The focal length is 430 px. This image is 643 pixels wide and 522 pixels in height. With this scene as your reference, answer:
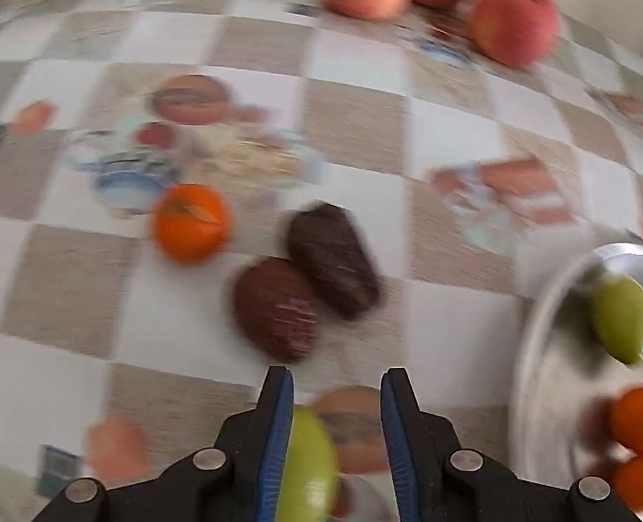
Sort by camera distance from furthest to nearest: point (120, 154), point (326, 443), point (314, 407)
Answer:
point (120, 154) > point (314, 407) > point (326, 443)

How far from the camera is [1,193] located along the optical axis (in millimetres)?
192

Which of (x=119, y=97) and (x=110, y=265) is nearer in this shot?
(x=110, y=265)

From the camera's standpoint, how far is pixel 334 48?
269mm

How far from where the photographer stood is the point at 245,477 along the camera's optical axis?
0.071m

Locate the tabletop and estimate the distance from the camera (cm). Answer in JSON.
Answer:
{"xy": [360, 139], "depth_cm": 24.0}

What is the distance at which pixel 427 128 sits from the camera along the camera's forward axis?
25.1 centimetres

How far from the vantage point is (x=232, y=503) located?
68 millimetres

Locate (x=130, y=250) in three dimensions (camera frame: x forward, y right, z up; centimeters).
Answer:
(19.4, -9.3, 0.5)

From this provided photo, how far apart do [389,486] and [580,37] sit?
476mm

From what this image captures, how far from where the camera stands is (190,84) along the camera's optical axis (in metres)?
0.239

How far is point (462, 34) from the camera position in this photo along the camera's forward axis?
1.058ft

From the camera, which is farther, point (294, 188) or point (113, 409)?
point (294, 188)

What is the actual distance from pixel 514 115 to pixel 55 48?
0.338m

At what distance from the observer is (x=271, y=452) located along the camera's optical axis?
81 mm

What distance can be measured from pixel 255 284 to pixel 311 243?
0.029 meters

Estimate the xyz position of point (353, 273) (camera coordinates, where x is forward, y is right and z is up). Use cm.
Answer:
(18.2, 1.3, -0.6)

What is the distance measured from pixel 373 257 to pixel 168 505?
167 millimetres
